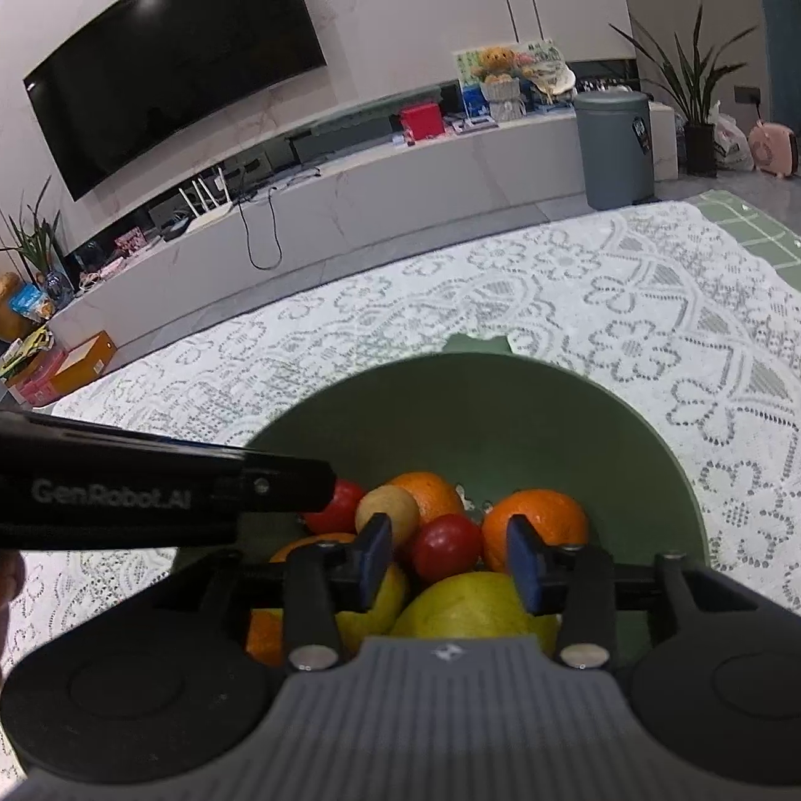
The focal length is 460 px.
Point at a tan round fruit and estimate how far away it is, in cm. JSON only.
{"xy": [387, 499], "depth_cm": 18.7}
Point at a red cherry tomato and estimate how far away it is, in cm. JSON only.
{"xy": [445, 549], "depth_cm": 18.0}
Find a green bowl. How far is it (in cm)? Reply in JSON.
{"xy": [479, 415], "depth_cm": 21.7}
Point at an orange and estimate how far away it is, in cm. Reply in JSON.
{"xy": [557, 518], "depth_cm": 18.2}
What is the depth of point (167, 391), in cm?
42.8
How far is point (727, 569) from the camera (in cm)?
18.3
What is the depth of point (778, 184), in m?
1.385
